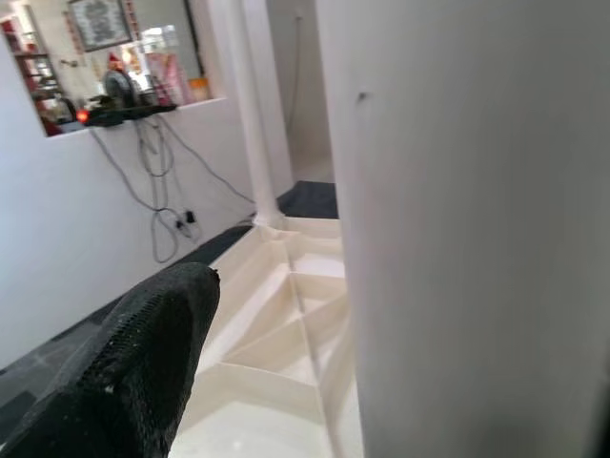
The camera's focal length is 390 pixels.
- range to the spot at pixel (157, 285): 8.2 cm
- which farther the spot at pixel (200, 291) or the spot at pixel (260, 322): the spot at pixel (260, 322)
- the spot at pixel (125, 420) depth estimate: 6.3 cm
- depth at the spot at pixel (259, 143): 50.2 cm
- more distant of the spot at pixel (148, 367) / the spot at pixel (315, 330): the spot at pixel (315, 330)
